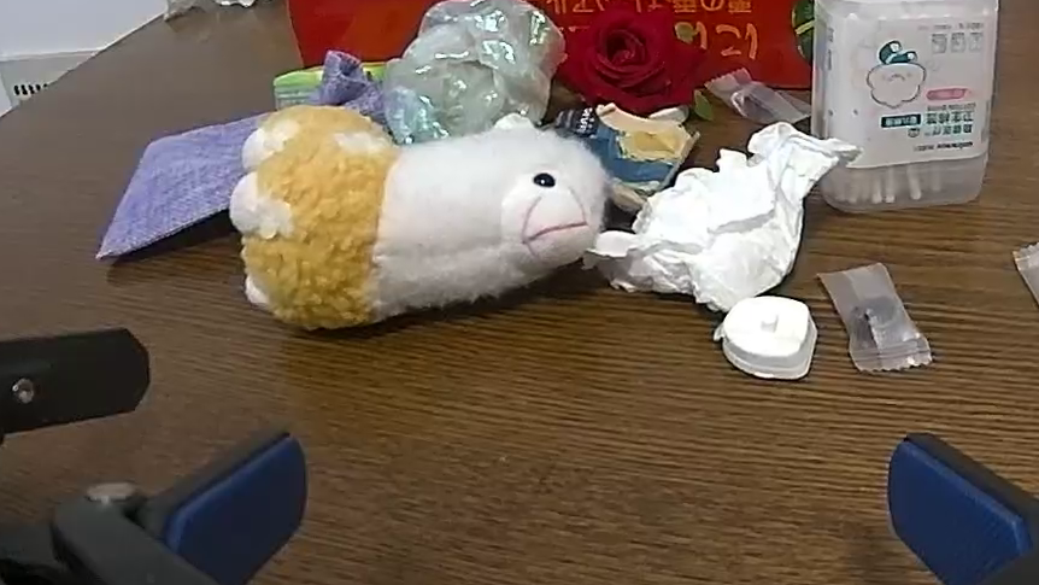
Q1. How broad is the white cap @ (768, 334)?
A1. About 2.9 centimetres, judging by the image.

Q2. How far is the purple cloth @ (186, 176) from me, looking through this camera?
A2. That's 35.6 centimetres.

Q3. Where along the depth axis is the white cap @ (768, 334), counting from the camera?
A3. About 25.5 centimetres from the camera.

Q4. Report the point-to-point distance between the white cap @ (768, 334) and the tissue @ (715, 235).
A4. roughly 3.6 centimetres

